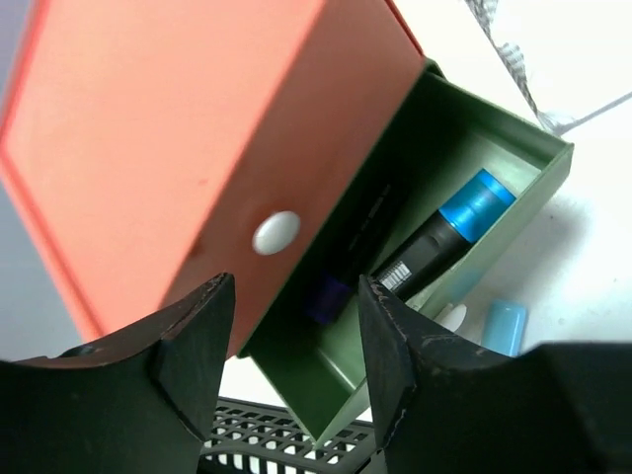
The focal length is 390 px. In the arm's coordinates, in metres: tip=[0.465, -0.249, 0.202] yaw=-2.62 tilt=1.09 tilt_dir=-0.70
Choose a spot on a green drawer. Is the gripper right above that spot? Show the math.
Green drawer: pixel (446, 133)
Going straight down, the gripper lands at: (390, 282)
Error right in the picture ≈ 0.035 m
Error up in the picture ≈ 0.085 m
Picture right, in the arm's axes = (cos(yaw), sin(yaw)) = (cos(-2.62), sin(-2.62)) = (-0.867, -0.498)
Picture up, in the arm's axes = (-sin(yaw), cos(yaw)) = (0.498, -0.867)
Move = error right × picture right + error up × picture up = 0.035 × (-0.867, -0.498) + 0.085 × (0.498, -0.867) = (0.012, -0.091) m
New position = tip + move = (0.465, -0.249) + (0.012, -0.091) = (0.477, -0.340) m
Length of the move = √(0.012² + (-0.091)²) = 0.092 m
Lined up (within 0.02 m)? 0.092 ≥ 0.02, so no
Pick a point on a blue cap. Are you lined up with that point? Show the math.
Blue cap: pixel (481, 201)
Going straight down, the gripper lands at: (390, 282)
Error right in the picture ≈ 0.053 m
Error up in the picture ≈ 0.041 m
Picture right, in the arm's axes = (cos(yaw), sin(yaw)) = (cos(-2.62), sin(-2.62)) = (-0.867, -0.498)
Picture up, in the arm's axes = (-sin(yaw), cos(yaw)) = (0.498, -0.867)
Move = error right × picture right + error up × picture up = 0.053 × (-0.867, -0.498) + 0.041 × (0.498, -0.867) = (-0.026, -0.062) m
New position = tip + move = (0.465, -0.249) + (-0.026, -0.062) = (0.439, -0.311) m
Length of the move = √((-0.026)² + (-0.062)²) = 0.067 m
Lined up (within 0.02 m)? 0.067 ≥ 0.02, so no
